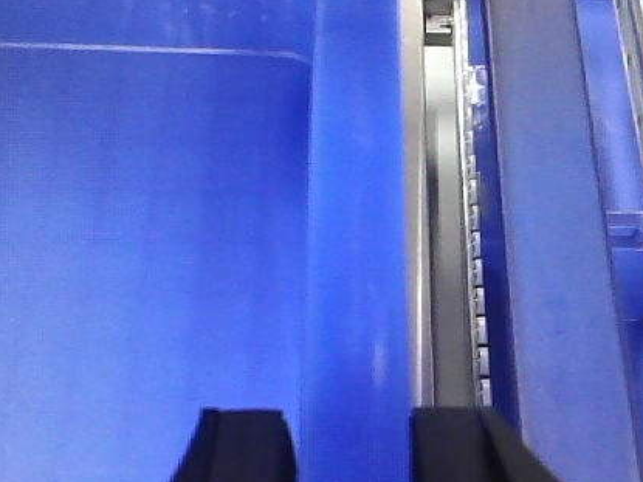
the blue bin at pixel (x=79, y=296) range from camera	27.7 cm
